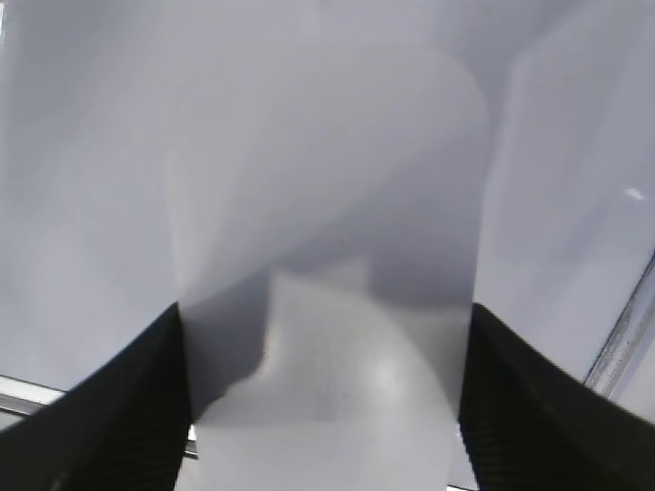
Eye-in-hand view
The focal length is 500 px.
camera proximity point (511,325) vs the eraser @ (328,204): eraser @ (328,204)
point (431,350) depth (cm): 10.7
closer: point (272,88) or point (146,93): point (272,88)
